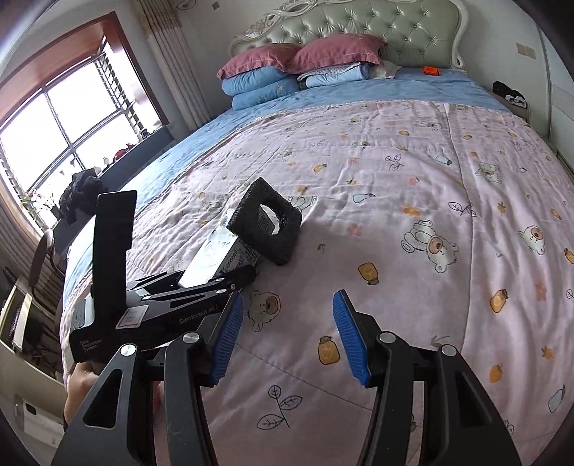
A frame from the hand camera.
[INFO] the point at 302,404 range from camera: 4.7in
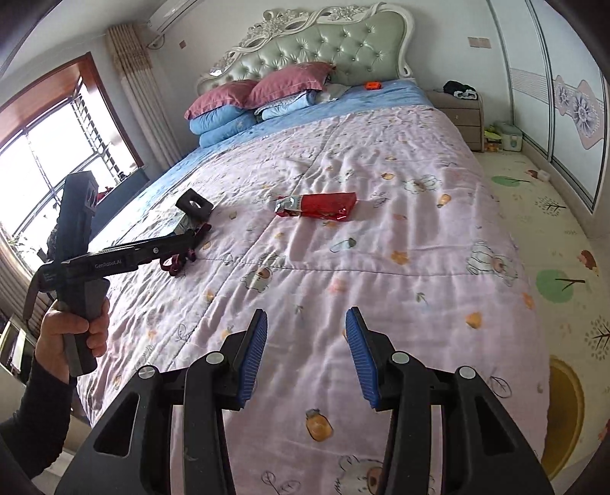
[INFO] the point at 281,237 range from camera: 11.2in
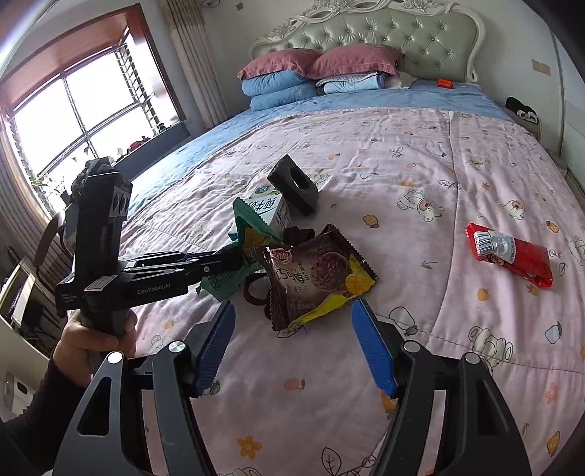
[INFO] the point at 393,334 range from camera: 3.3in
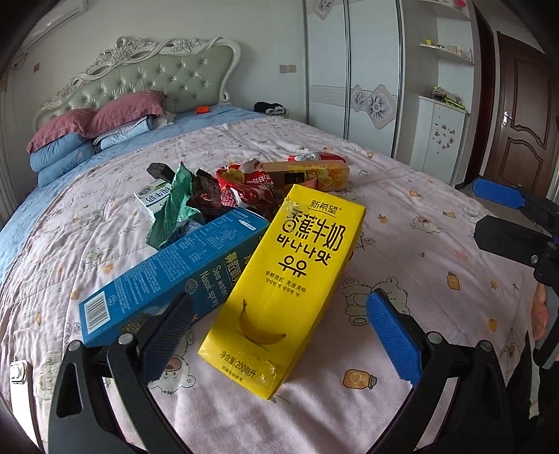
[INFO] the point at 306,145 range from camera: 19.6in
